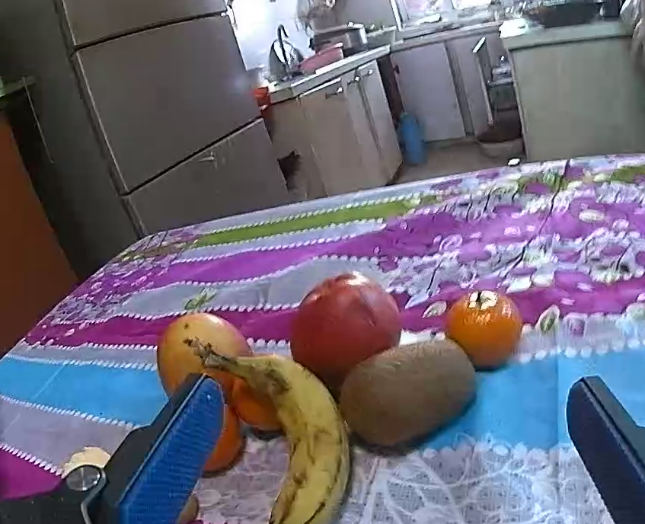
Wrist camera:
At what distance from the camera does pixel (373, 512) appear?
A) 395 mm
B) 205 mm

B)

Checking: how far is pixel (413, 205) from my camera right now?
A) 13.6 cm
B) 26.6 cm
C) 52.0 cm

C)

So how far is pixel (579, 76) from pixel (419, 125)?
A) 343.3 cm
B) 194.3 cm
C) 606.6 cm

B)

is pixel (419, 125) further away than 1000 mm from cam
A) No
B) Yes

B)

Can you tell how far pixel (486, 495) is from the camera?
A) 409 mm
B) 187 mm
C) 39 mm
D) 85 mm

B)

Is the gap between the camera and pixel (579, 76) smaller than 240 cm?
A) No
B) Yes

B)

